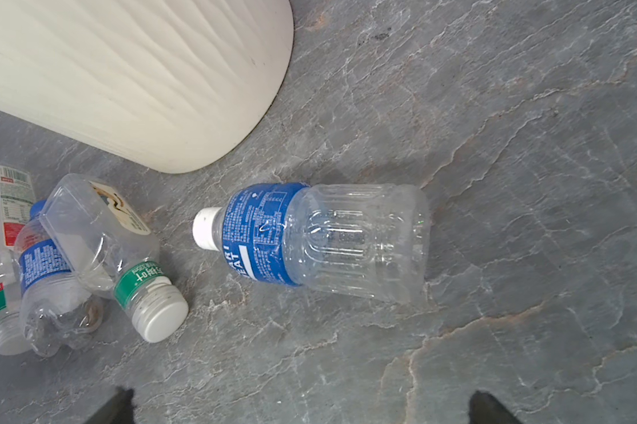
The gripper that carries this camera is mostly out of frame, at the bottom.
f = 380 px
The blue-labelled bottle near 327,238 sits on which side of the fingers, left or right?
right
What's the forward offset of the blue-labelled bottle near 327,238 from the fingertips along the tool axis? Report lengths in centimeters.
about 12.0 cm
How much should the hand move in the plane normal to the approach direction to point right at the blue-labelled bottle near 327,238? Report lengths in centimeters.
1.7 cm right; 2.9 cm down
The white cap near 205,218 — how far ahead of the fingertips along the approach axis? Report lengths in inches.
about 7.2 in
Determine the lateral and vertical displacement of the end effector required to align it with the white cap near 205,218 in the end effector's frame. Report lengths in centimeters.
6.7 cm left; 5.2 cm down
